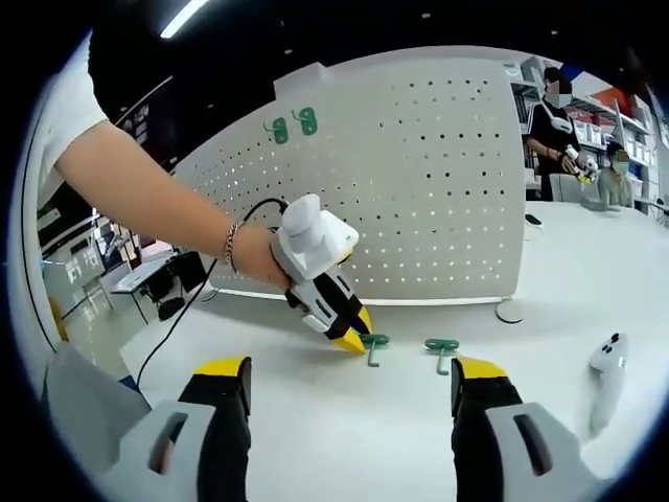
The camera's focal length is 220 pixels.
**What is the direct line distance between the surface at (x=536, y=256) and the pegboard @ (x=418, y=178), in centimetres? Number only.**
39

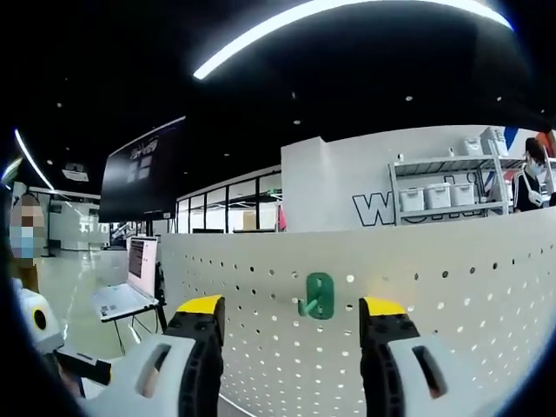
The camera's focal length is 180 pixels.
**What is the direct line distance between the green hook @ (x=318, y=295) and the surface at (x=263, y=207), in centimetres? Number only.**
393

